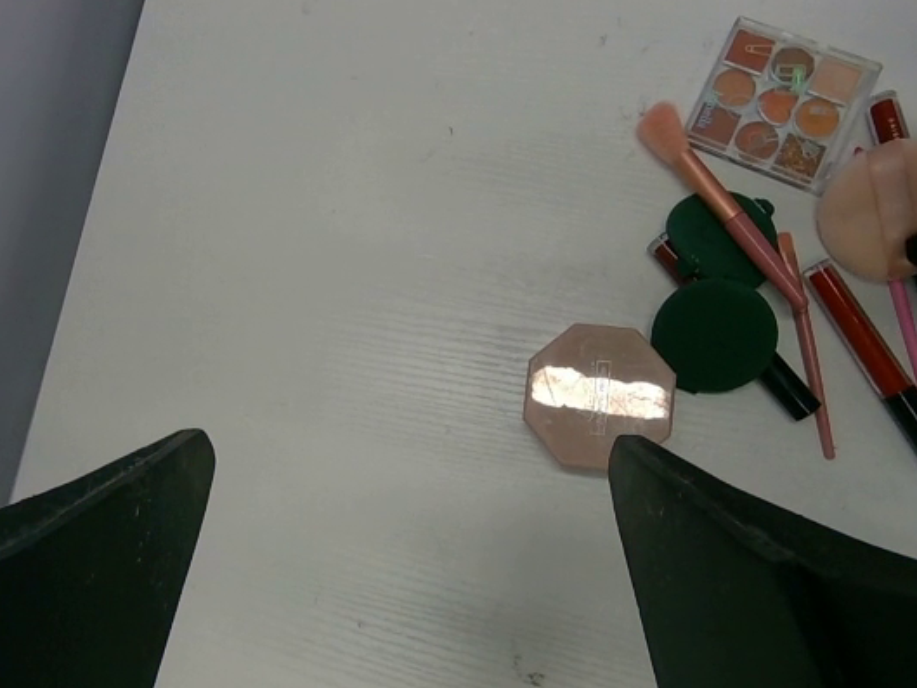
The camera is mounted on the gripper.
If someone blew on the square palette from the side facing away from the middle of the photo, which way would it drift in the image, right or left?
Left

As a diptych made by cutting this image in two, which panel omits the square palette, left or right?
Left

